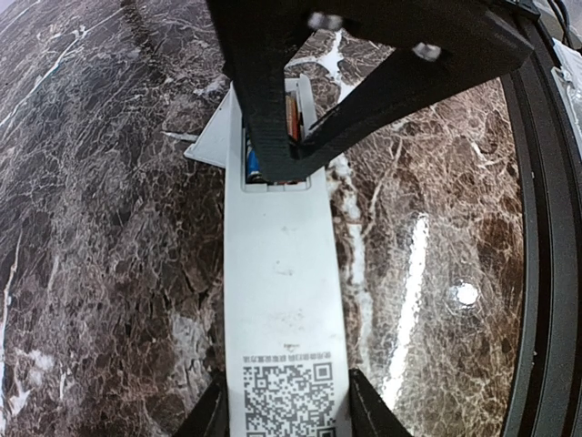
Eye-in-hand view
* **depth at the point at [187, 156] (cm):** 13.7
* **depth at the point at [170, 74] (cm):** 16.4
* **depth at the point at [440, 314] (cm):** 10.5
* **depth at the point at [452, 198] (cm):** 12.4
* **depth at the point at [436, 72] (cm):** 5.8
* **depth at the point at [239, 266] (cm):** 9.2
